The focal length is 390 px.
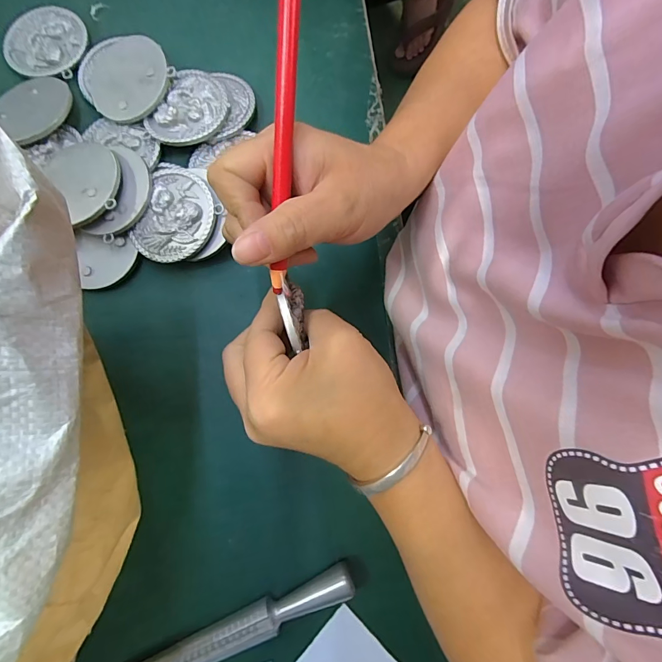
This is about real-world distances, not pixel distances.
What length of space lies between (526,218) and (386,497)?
153mm

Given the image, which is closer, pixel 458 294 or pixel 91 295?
pixel 458 294

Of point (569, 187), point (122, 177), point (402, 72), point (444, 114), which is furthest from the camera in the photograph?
point (402, 72)

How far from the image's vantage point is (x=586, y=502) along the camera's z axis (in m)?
0.143

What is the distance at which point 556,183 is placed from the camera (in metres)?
0.170

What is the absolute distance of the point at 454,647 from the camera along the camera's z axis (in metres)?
0.202

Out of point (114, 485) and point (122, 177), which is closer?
point (114, 485)

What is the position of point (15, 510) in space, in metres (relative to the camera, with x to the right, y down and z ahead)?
(-0.105, 0.059, 0.126)

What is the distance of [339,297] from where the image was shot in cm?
30.7

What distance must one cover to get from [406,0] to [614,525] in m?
1.297

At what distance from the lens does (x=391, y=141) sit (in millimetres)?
223

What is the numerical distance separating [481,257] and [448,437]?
0.101 metres

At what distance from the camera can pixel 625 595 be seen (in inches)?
5.22

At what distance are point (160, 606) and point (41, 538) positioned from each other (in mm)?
194

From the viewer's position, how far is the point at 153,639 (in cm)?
27.4

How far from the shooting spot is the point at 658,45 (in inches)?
5.37

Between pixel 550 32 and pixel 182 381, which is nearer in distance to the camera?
pixel 550 32

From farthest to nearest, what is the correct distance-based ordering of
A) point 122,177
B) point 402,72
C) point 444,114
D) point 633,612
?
point 402,72
point 122,177
point 444,114
point 633,612

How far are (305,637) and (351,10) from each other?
0.543 metres

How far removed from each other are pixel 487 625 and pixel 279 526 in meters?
0.153

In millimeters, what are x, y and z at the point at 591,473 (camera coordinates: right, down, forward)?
(92, 50, 140)

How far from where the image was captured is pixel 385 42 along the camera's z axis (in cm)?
108.0

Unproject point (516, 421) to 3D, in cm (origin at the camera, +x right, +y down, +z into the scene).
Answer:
(8.1, 4.0, 17.3)
